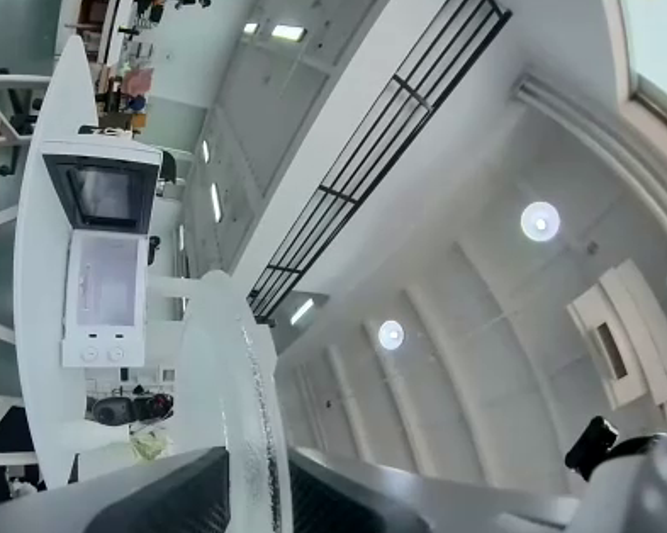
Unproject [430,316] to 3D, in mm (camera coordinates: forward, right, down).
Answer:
(4911, 1856, 884)

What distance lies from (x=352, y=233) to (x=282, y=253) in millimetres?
1141

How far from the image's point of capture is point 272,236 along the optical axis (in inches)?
137.10

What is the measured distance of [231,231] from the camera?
384.2 cm

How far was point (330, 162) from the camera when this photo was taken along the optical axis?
302.2 cm

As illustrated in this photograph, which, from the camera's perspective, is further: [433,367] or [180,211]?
[180,211]

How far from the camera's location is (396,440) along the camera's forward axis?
434.8 centimetres

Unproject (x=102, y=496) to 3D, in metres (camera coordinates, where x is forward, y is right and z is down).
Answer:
(0.033, -0.061, 0.063)

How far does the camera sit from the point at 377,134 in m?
3.171

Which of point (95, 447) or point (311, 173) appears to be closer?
point (95, 447)

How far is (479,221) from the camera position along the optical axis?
4.636m

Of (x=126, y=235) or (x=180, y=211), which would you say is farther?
(x=180, y=211)

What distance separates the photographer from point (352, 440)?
4.751 metres

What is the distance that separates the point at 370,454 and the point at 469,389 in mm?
2367

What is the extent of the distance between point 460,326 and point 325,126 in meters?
3.801

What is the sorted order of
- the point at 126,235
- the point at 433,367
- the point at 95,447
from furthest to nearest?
the point at 433,367 > the point at 126,235 > the point at 95,447

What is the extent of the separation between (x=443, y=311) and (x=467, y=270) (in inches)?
32.71

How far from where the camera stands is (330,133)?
2764 mm

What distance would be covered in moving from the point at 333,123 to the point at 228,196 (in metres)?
2.204

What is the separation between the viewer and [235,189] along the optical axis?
3934mm

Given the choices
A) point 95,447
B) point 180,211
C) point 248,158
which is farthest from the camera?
point 180,211

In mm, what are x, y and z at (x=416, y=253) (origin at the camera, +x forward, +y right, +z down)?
(5078, 1572, -263)

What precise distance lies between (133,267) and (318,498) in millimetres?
829
